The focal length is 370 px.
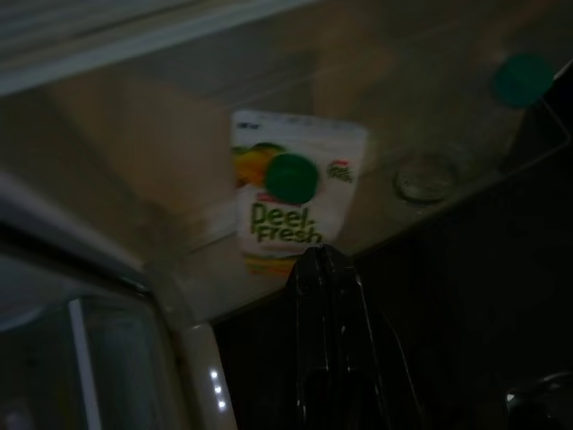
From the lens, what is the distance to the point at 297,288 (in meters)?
0.086

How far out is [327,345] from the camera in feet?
0.239

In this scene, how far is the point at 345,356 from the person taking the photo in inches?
2.78

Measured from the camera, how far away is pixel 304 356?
7.1cm

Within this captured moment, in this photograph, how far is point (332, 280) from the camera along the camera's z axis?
0.087m

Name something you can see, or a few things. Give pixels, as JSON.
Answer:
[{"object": "juice carton", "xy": [291, 192]}]
